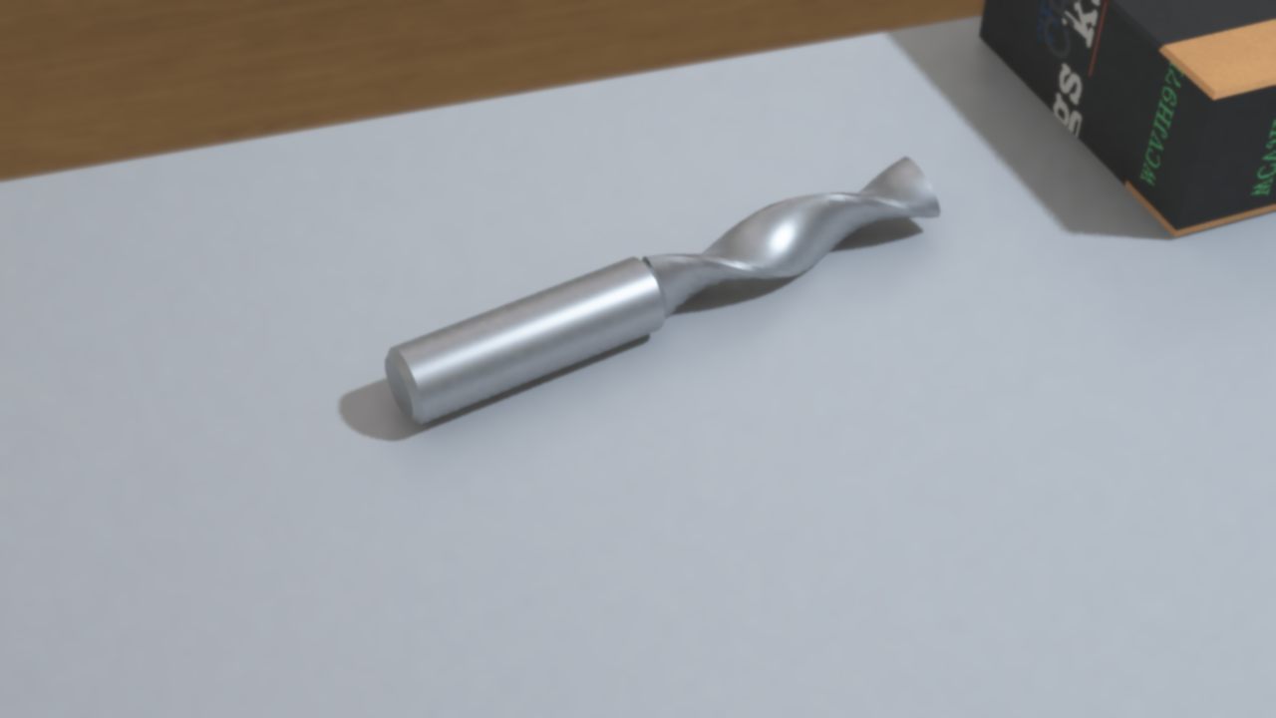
Depth of pixel [1154, 0] from the viewer? Round it.
=> 29 centimeters
Depth to pixel [754, 93], please. Round it.
=> 33 centimeters
distance from pixel [102, 382] to pixel [899, 91]? Round it.
=> 16 centimeters
